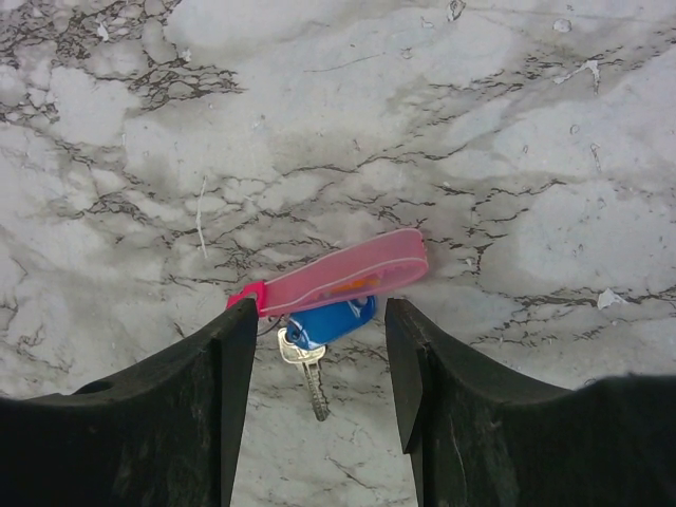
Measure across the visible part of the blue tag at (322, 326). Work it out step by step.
True span ≈ 4.6 cm
Edge pixels: (287, 335), (374, 314)
Apparent span = √((374 − 287)² + (335 − 314)²) = 89 px
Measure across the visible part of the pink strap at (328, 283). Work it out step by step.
True span ≈ 2.1 cm
Edge pixels: (320, 257), (334, 301)
Apparent span = √((334 − 320)² + (301 − 257)²) = 46 px
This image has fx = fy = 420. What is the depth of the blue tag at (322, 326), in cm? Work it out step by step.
Depth = focal length × true span / apparent span = 420 × 4.6 / 89 = 21.7 cm
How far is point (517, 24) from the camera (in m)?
0.163
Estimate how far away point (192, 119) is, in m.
0.214
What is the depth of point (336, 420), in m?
0.214
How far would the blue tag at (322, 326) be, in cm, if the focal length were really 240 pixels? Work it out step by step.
Depth = focal length × true span / apparent span = 240 × 4.6 / 89 = 12.4 cm
